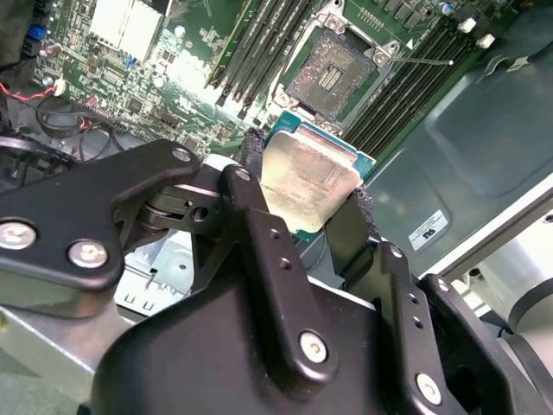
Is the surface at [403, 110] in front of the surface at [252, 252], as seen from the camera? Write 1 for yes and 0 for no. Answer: 0
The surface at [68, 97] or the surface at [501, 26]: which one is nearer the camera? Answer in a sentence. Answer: In the comparison between the surface at [68, 97] and the surface at [501, 26], the closer to the camera is the surface at [501, 26].
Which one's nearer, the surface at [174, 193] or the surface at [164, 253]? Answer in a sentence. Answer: When the surface at [174, 193] and the surface at [164, 253] are compared by distance to the camera, the closer is the surface at [174, 193].
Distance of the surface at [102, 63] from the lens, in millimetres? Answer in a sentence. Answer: The image puts the surface at [102, 63] at a depth of 285 mm.
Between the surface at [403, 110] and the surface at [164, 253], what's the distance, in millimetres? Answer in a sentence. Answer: The estimated distance from the surface at [164, 253] to the surface at [403, 110] is 242 mm.
